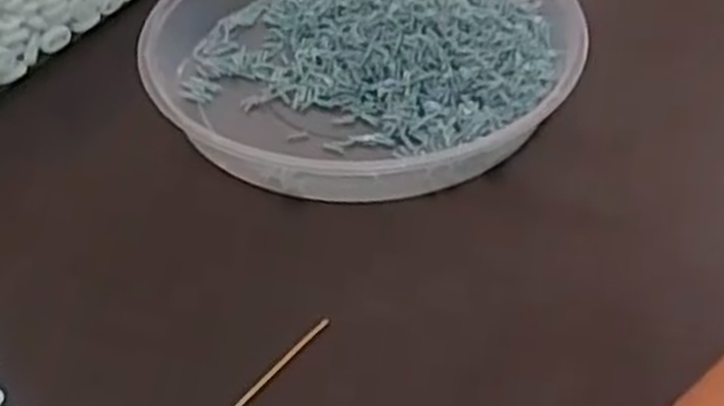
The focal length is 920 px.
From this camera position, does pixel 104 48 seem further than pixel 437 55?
Yes

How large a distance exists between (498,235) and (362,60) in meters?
0.130

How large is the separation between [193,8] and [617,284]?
0.999 ft

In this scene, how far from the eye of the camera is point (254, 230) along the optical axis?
1.433 ft

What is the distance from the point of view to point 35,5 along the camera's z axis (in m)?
0.523

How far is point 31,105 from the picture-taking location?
0.534 metres

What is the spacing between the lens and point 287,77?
1.700 ft

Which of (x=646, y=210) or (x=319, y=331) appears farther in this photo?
(x=646, y=210)

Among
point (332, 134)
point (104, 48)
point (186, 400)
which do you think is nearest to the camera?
point (186, 400)

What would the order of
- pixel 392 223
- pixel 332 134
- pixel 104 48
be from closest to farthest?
pixel 392 223 → pixel 332 134 → pixel 104 48

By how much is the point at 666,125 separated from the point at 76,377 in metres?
0.315

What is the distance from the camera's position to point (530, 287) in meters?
0.427

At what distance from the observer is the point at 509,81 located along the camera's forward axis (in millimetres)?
489

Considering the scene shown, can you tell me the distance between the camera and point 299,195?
45.0 cm

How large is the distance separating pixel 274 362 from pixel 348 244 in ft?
0.239

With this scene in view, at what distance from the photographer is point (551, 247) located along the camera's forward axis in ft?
1.446

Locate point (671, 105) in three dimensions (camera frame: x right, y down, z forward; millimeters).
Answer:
(159, -52, 492)

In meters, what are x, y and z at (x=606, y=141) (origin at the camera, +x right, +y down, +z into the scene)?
(0.122, -0.032, 0.477)

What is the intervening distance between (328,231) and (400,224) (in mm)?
34

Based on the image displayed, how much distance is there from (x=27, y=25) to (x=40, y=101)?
47 millimetres

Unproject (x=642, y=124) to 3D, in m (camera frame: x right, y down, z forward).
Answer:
(0.142, -0.041, 0.486)

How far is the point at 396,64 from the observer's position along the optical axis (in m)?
0.499
